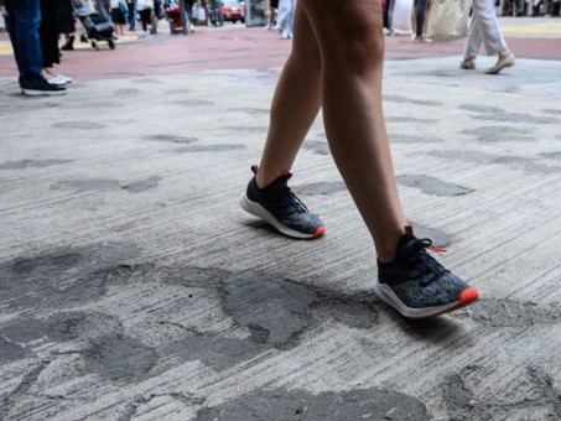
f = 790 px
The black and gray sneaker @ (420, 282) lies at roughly 128 cm from the camera.
